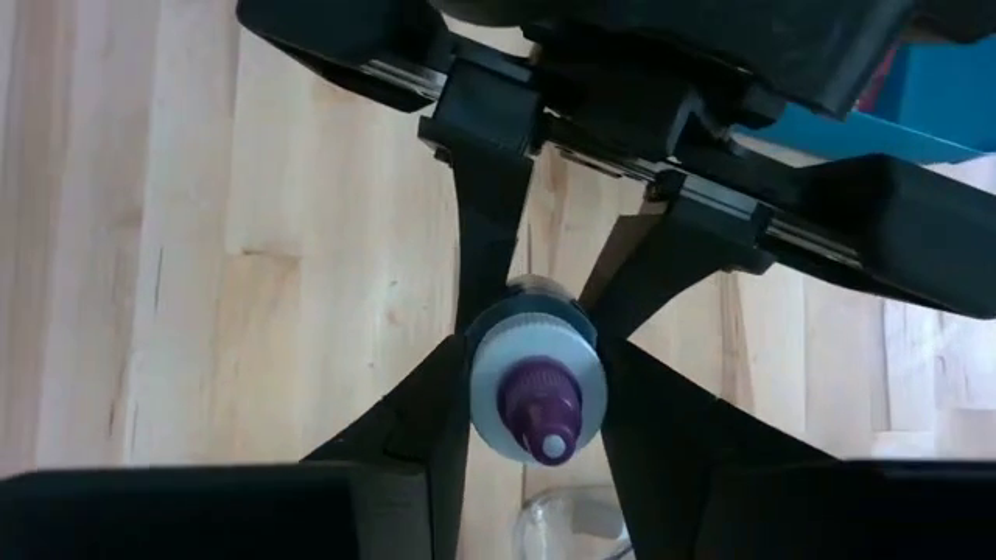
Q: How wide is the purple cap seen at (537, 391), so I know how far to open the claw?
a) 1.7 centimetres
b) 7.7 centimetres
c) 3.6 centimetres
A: a
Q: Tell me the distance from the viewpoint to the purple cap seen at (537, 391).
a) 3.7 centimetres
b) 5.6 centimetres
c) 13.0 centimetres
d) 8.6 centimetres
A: d
